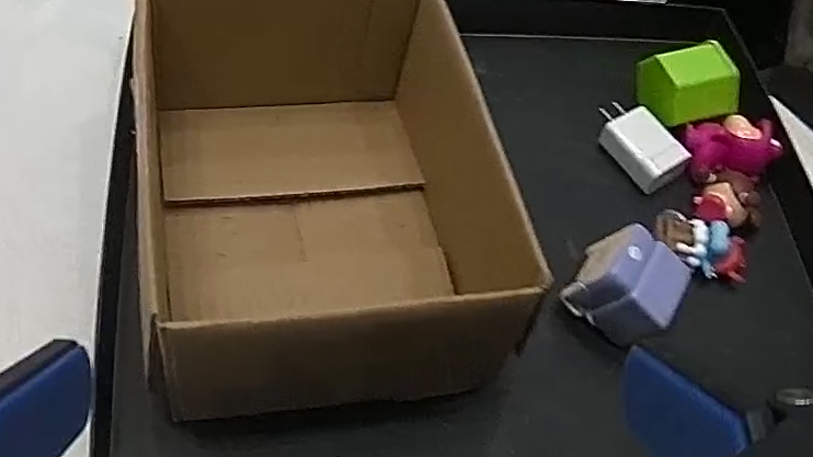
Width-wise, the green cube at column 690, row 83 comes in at 0.046 m.
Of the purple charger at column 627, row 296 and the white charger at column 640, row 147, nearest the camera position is the purple charger.
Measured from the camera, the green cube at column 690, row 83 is 0.469 m away.
